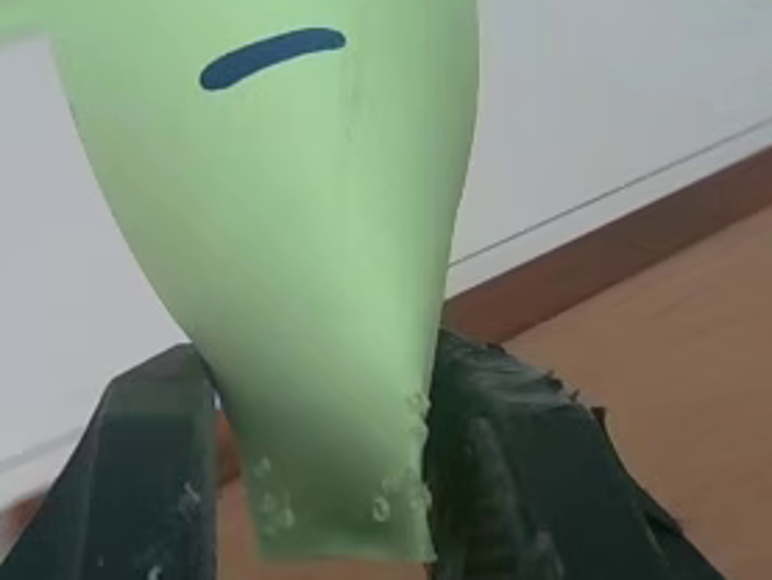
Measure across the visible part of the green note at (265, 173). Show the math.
True size ≈ 3.1 cm
Edge pixels: (110, 203), (469, 136)
Apparent size = √((469 − 110)² + (203 − 136)²) = 365 px
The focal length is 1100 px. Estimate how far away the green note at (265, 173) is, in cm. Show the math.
Depth = focal length × true size / apparent size = 1100 × 3.1 / 365 = 9.3 cm
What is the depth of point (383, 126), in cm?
8.9
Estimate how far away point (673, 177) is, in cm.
32.7
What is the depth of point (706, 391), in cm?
25.0
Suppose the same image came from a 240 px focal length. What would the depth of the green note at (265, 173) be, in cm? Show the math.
Depth = focal length × true size / apparent size = 240 × 3.1 / 365 = 2.0 cm
